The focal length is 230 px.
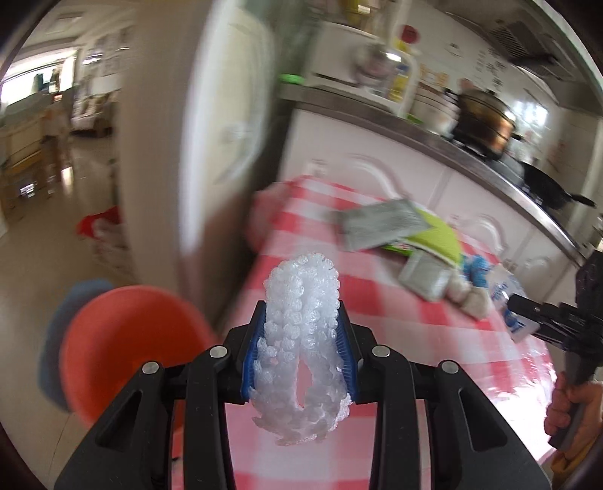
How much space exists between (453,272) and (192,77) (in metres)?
0.43

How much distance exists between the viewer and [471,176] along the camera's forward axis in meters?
0.46

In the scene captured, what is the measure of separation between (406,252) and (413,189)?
0.28 metres

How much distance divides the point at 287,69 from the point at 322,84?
0.429 ft

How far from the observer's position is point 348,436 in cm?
13.4

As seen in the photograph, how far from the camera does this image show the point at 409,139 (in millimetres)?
447

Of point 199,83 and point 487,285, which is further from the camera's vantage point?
point 487,285

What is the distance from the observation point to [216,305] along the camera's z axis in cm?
65.3

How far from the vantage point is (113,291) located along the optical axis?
23.4 cm

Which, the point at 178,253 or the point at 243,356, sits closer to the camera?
the point at 243,356

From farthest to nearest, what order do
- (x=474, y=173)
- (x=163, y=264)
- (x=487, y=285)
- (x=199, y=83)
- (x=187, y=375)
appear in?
(x=474, y=173), (x=163, y=264), (x=487, y=285), (x=199, y=83), (x=187, y=375)

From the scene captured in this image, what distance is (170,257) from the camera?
36.8cm

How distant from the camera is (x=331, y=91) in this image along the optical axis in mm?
435

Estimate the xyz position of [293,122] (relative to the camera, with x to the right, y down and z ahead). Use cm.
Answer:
(-2.3, -30.4, 49.8)

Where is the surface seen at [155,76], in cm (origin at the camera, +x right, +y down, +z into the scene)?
(-21.4, -25.1, 21.2)

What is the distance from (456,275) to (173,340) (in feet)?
1.46

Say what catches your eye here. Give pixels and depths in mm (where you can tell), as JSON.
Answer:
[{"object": "orange bin", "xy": [124, 354], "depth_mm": 274}, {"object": "bottle", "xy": [399, 81], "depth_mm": 393}, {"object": "white foam fruit net", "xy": [302, 339]}, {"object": "white fridge", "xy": [226, 124], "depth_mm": 387}, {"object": "green packet", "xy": [437, 234], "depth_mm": 340}, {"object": "counter", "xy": [415, 124], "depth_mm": 428}]

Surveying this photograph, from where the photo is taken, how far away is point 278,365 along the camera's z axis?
7.5cm
